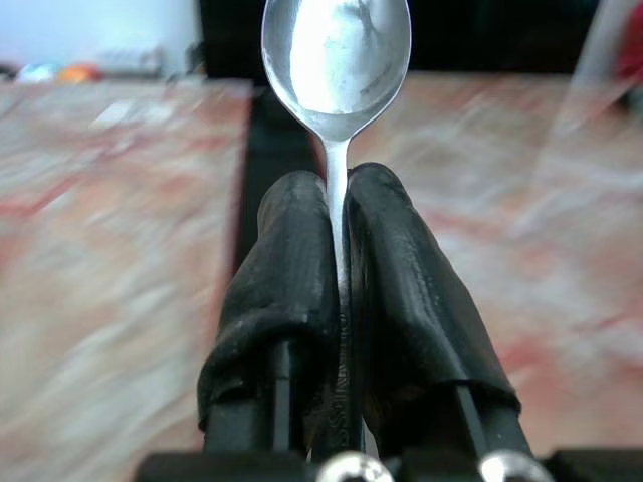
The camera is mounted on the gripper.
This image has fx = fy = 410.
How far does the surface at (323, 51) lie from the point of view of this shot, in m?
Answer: I'd estimate 0.115m.
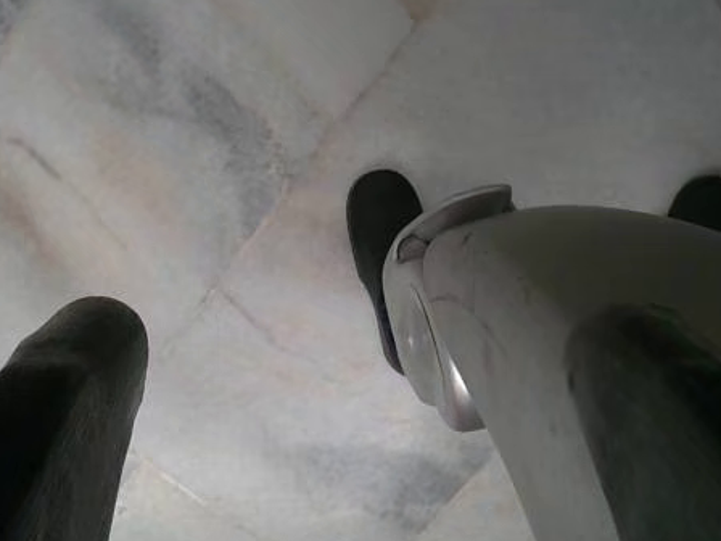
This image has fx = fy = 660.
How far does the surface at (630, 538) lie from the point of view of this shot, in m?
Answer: I'd estimate 0.087m.
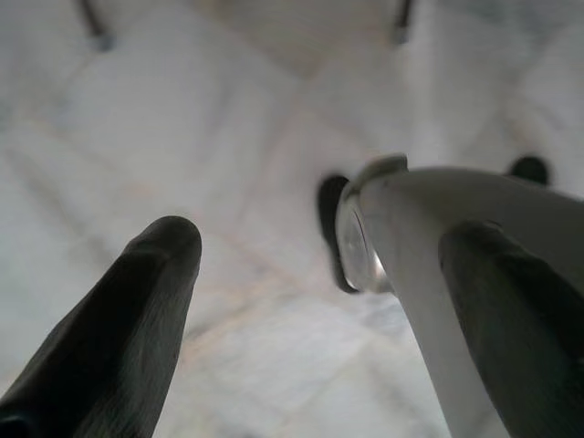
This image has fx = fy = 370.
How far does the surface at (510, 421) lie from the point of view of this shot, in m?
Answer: I'd estimate 0.075m.
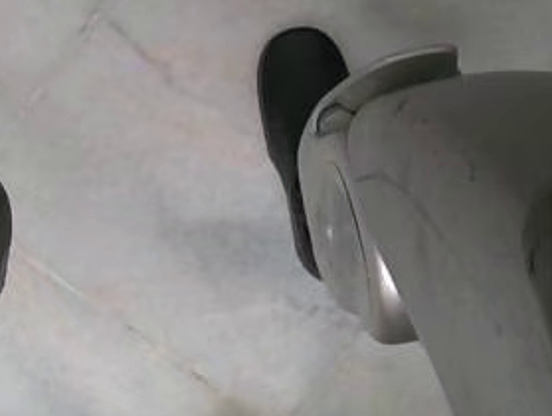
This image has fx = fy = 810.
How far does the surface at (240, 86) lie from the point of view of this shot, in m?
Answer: I'd estimate 0.585m.
